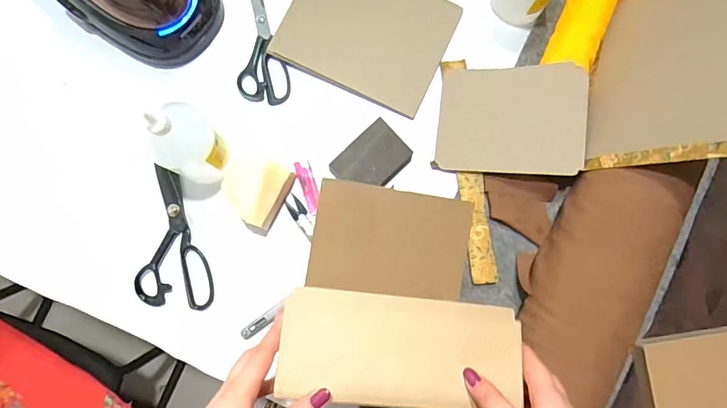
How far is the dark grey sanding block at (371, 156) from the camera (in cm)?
63.1
